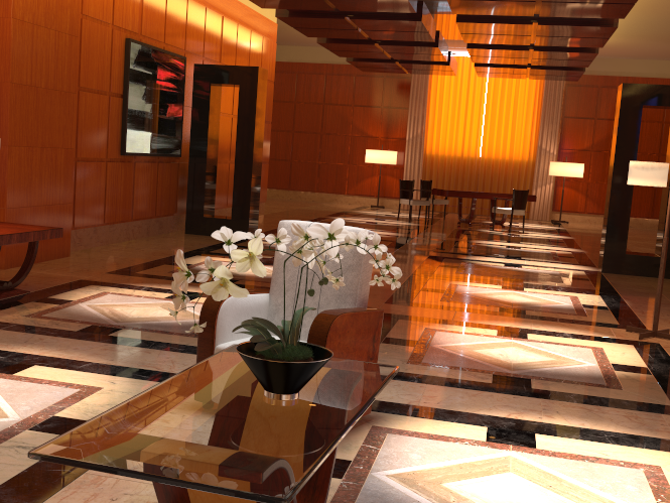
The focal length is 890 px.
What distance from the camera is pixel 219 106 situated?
43.9ft

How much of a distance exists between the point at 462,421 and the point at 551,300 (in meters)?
4.82

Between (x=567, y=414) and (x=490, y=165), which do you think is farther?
(x=490, y=165)

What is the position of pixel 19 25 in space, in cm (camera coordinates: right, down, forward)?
(-300, -215, 836)

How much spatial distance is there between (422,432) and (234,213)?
29.4 feet

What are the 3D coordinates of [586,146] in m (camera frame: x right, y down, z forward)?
(6.39, -2.66, 23.13)

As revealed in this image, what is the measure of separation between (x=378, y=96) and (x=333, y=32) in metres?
9.56

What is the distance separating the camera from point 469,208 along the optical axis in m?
23.8

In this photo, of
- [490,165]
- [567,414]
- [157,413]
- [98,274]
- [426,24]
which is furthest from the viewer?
[490,165]

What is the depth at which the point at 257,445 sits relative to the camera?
2.52 metres

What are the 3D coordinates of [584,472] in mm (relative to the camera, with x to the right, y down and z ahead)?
(1108, 982, 4030)

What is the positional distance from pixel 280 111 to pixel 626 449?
20.9m

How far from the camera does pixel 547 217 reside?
76.5 feet

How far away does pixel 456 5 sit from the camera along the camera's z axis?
11364mm

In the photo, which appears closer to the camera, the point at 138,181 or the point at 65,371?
the point at 65,371

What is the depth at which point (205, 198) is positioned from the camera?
13.1 meters

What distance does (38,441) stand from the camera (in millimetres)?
3817

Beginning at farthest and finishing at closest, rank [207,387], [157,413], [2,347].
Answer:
[2,347]
[207,387]
[157,413]

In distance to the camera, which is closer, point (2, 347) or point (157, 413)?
point (157, 413)

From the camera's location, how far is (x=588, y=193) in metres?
23.2

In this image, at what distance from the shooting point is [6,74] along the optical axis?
829 cm

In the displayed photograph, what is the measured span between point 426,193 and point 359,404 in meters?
17.9

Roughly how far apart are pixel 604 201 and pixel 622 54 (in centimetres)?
364
